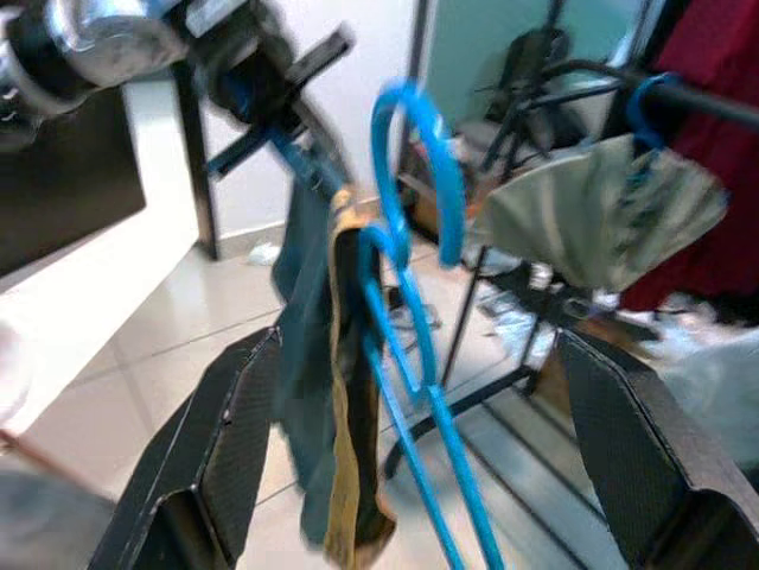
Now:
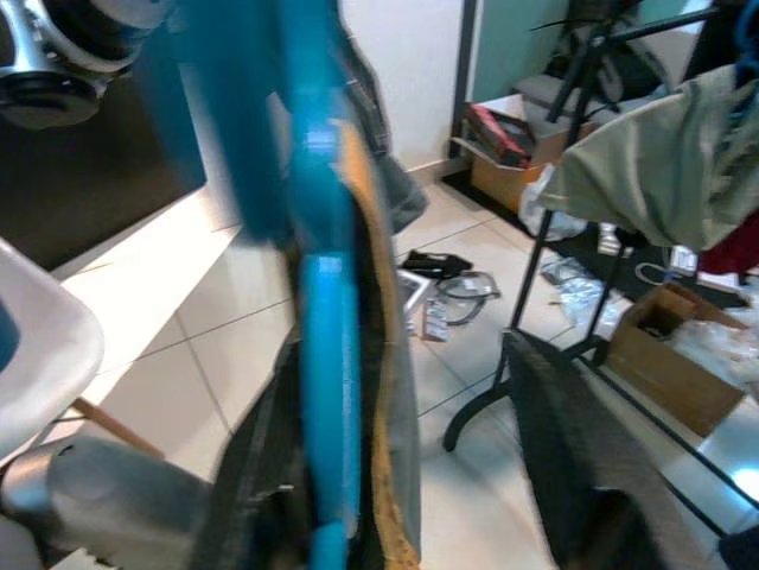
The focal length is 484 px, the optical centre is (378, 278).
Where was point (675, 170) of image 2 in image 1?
[585, 220]
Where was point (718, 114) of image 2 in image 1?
[617, 176]
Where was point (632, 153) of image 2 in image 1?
[548, 201]
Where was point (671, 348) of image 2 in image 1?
hidden
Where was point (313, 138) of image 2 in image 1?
moved
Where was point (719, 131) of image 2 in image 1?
[619, 190]
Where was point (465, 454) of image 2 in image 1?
[403, 480]
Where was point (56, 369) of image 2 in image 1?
out of view
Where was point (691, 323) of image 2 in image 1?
hidden
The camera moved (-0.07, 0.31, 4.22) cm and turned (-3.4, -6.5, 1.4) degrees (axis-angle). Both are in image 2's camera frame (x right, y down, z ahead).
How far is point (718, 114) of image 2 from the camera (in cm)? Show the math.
Match in image 1: (617, 176)
Lens distortion: small
Corrected for the turn = (617, 176) rotated by (3.4, 6.5, -1.4) degrees = (691, 131)
Shift in x = 691 - 718 = -27 px
Pixels from centre = 691 - 378 = 313 px
Depth = (focal length * move right - pixels from centre * move ahead) / shift = (484 * (-0.07) - 313 * 4.22) / (-27) = (-33.88 - 1320.86) / (-27) = -1354.74 / (-27) = 50.2 cm
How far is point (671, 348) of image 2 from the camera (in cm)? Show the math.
Match in image 1: hidden, so can't triangulate
Depth by eye ≈ 106.7 cm
